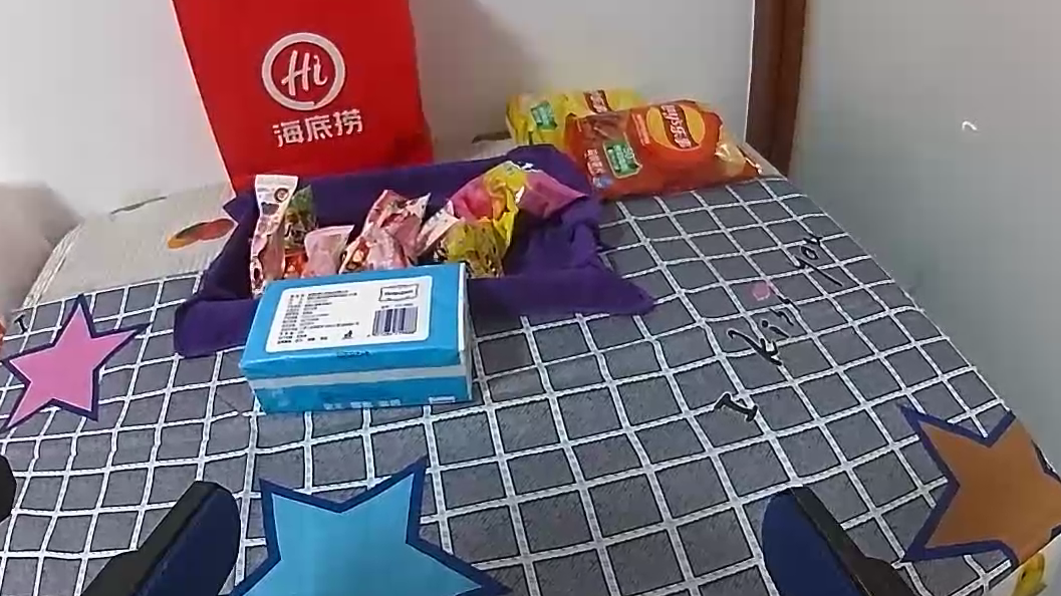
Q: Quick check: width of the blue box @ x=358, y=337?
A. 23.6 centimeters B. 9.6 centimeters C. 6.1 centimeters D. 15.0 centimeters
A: B
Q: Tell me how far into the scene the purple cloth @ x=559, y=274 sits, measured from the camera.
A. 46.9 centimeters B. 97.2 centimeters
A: A
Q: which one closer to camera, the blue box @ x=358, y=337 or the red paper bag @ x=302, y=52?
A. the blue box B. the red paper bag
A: A
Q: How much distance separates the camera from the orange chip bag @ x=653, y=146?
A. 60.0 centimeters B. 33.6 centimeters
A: A
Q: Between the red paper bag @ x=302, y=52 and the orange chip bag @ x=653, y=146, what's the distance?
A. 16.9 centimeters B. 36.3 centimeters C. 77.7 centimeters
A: B
